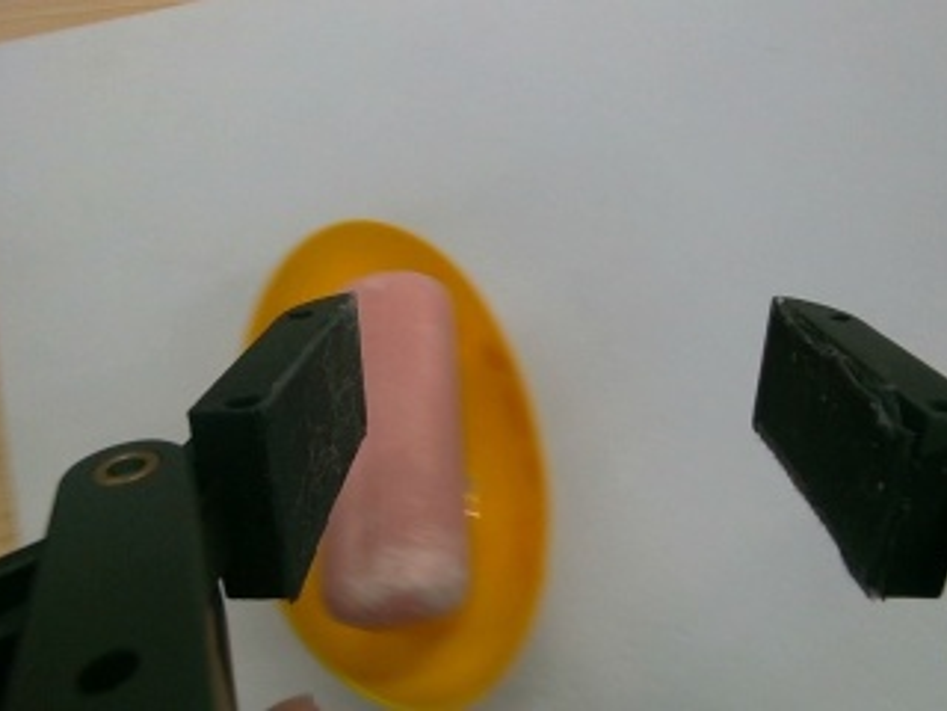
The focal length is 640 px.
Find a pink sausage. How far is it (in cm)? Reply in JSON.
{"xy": [398, 534], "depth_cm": 12.7}
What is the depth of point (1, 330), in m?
0.217
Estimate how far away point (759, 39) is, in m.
0.326
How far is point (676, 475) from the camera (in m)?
0.216
